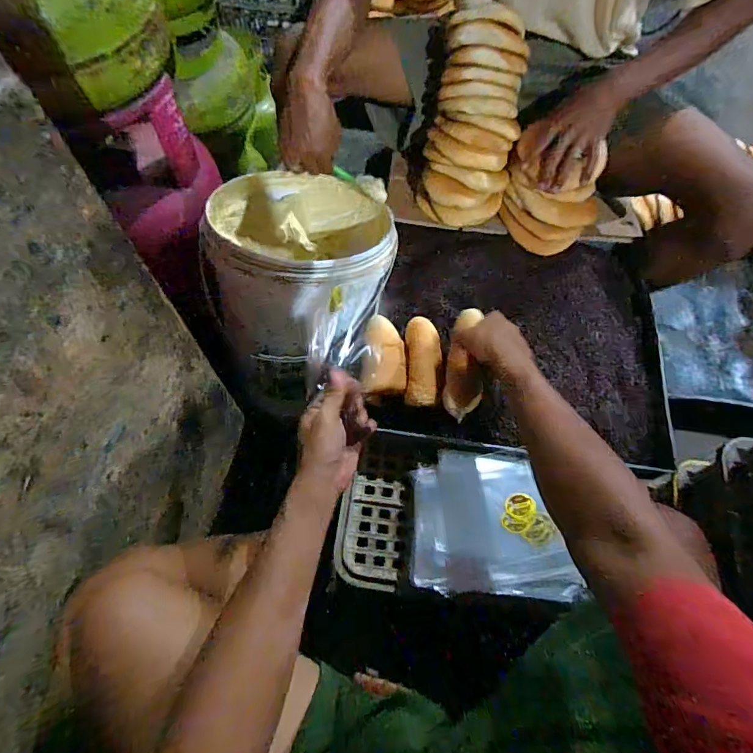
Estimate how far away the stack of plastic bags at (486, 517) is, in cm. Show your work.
Edge pixels: (410, 580), (584, 581)
Actual span: about 23.7 cm
Span in pixels = sqrt((584 - 410)^2 + (581 - 580)^2) = 174 px
Focal length: about 460 px
Depth = focal length * actual span / span in pixels = 460 * 23.7 / 174 = 62.7 cm
